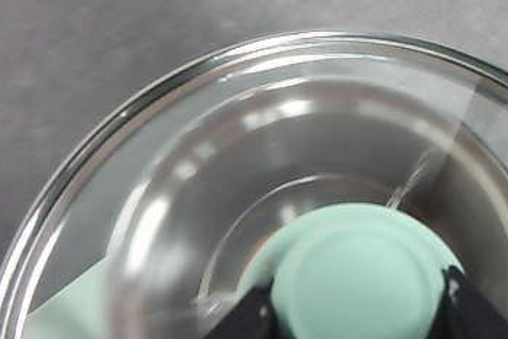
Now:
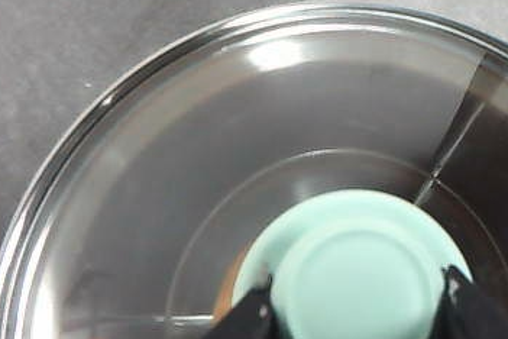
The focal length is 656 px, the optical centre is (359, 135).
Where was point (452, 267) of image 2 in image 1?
on the gripper
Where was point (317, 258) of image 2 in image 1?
moved
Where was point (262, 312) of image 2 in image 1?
on the gripper
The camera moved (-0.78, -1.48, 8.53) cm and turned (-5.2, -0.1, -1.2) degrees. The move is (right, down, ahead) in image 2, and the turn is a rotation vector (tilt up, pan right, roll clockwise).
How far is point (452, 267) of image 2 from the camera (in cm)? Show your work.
Match in image 1: it moves with the camera, so can't triangulate
Estimated depth ≈ 12.0 cm
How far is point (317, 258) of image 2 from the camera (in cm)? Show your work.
Match in image 1: it moved, so can't triangulate
Estimated depth ≈ 10.8 cm
